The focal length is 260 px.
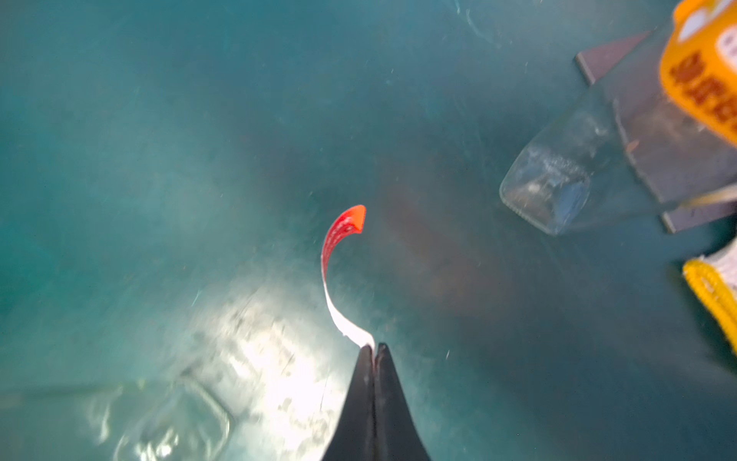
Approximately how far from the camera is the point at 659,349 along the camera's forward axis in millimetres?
167

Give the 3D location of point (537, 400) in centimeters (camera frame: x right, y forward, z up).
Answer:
(10.7, 16.4, -11.0)

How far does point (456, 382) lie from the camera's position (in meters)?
0.168

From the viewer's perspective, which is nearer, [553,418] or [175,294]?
[553,418]

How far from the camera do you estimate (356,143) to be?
207 mm

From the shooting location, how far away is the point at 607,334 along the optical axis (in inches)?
6.71

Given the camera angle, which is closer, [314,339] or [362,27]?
[314,339]

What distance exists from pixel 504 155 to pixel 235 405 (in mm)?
253

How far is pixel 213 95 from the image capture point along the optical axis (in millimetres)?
223

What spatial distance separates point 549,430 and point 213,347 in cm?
22.5

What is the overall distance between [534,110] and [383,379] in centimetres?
22.1

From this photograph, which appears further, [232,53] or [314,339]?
[232,53]

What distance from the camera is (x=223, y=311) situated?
185mm

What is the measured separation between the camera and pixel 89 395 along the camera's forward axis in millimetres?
177

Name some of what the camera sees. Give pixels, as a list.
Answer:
- label [332, 241]

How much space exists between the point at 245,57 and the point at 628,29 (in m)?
0.333

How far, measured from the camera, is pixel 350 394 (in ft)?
0.232

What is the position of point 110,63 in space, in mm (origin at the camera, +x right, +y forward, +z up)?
(-238, 236, 129)
